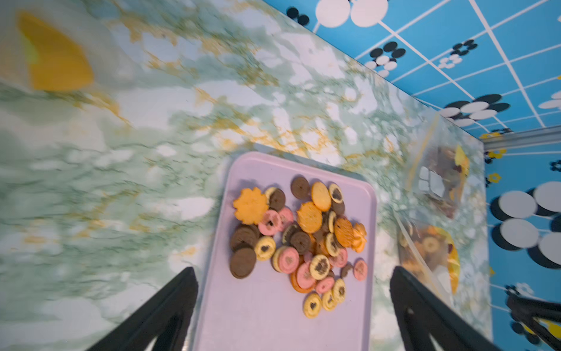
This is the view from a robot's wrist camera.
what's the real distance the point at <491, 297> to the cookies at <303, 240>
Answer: 72.6 centimeters.
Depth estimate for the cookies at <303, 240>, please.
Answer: 28.6 centimeters.
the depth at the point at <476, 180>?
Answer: 59.7 centimeters.
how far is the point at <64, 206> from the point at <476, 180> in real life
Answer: 91.2 centimeters.
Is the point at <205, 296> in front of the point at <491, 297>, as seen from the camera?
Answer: Yes.
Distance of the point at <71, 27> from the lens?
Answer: 20.5 centimeters.
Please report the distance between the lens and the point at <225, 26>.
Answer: 27.4 centimeters.
